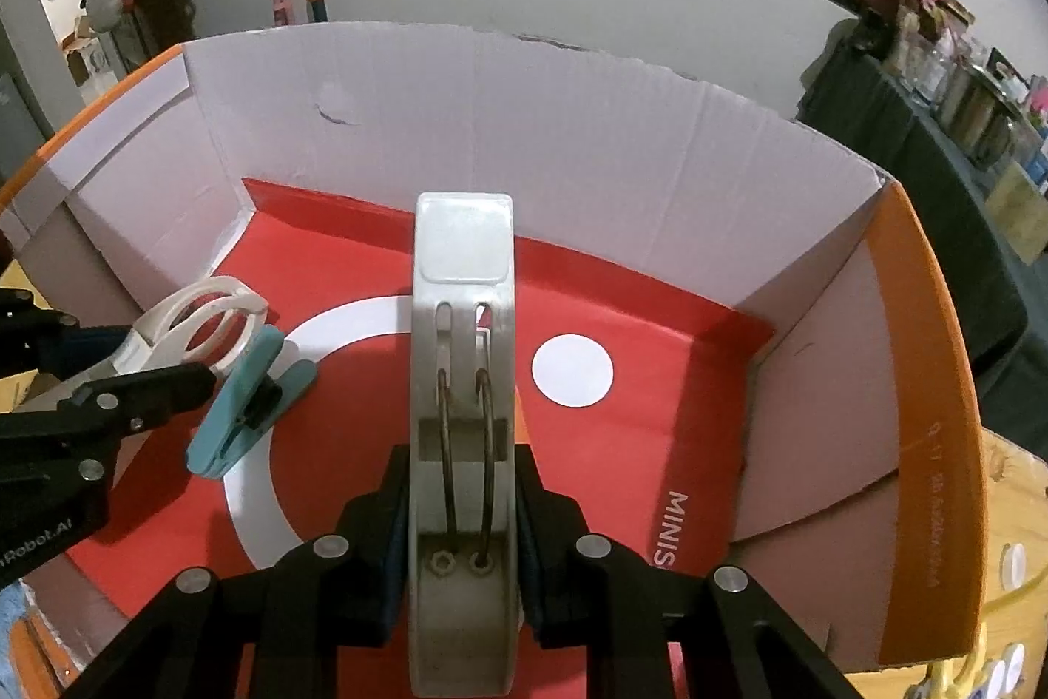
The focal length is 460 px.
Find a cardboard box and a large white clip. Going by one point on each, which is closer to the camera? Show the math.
Cardboard box: at (610, 115), depth ≈ 12.2 cm
Large white clip: at (462, 389), depth ≈ 10.1 cm
Comparison: 10.1 < 12.2
Answer: large white clip
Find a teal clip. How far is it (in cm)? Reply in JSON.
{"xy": [240, 404], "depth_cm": 14.3}
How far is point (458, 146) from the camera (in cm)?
15.4
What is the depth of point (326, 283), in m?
0.202
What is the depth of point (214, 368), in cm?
15.8
